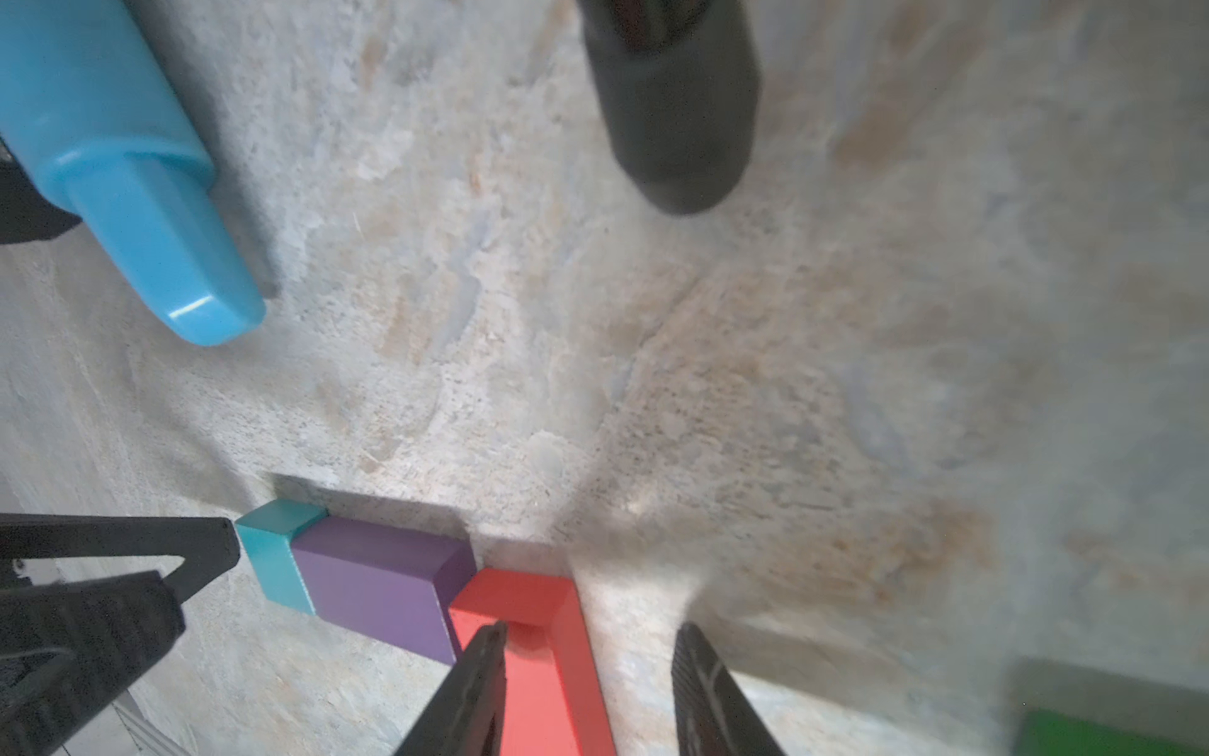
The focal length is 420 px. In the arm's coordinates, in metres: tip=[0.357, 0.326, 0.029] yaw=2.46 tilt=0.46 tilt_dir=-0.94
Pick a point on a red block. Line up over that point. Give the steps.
Red block: at (544, 661)
Where the gripper would land: (611, 598)
Error right in the picture ≈ -0.010 m
Error up in the picture ≈ -0.005 m
Picture right, in the arm's axes = (cos(yaw), sin(yaw)) = (cos(2.46), sin(2.46)) = (-0.777, 0.630)
Picture up, in the arm's axes = (-sin(yaw), cos(yaw)) = (-0.630, -0.777)
Move = error right × picture right + error up × picture up = -0.010 × (-0.777, 0.630) + (-0.005) × (-0.630, -0.777) = (0.011, -0.002) m
Target = tip + move = (0.357, 0.326) + (0.011, -0.002) = (0.368, 0.324) m
Distance to move = √(0.011² + (-0.002)²) = 0.011 m
Lined up before moving (within 0.02 m)? 0.011 < 0.02, so yes
